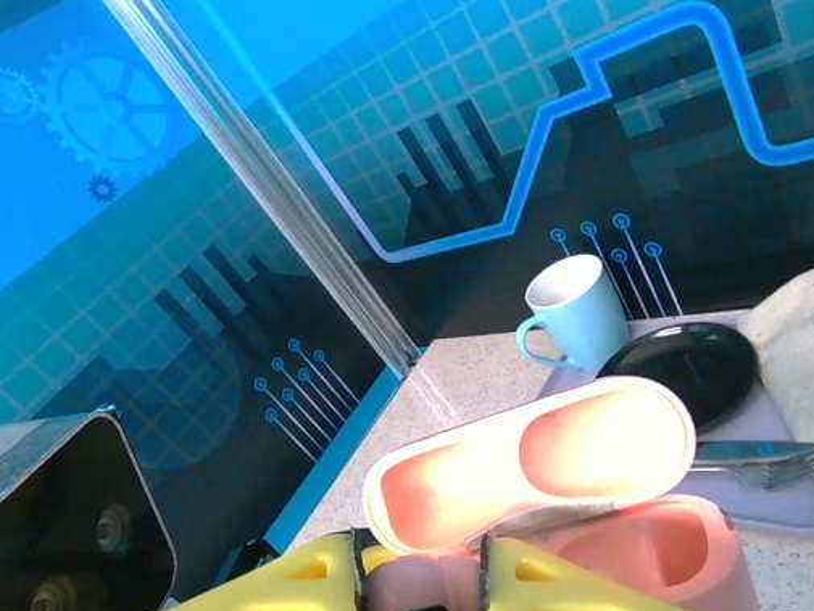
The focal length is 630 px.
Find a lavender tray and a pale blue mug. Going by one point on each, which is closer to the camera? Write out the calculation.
Lavender tray: pixel (797, 511), depth ≈ 43.4 cm
Pale blue mug: pixel (571, 299), depth ≈ 60.4 cm
Compare the depths: 43.4 < 60.4
Closer: lavender tray
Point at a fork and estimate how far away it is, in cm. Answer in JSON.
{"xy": [772, 473], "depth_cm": 45.9}
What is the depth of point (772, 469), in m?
0.459
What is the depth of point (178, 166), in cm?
76.8
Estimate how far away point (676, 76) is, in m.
0.509
